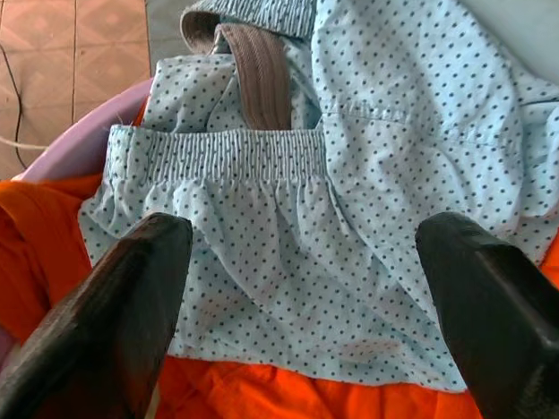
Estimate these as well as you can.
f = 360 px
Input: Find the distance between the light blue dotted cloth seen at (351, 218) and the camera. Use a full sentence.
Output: Seen from the camera, the light blue dotted cloth seen at (351, 218) lies at a depth of 0.193 m.
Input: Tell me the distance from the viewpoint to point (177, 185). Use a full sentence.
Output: The photo places point (177, 185) at a depth of 0.180 m.
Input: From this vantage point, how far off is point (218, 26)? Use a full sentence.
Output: Judging by eye, point (218, 26) is 0.199 m from the camera.
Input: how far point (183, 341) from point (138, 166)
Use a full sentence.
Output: The distance of point (183, 341) from point (138, 166) is about 0.091 m.
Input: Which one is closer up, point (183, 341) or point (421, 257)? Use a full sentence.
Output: Weighing point (183, 341) against point (421, 257) for camera distance, the nearer is point (421, 257).
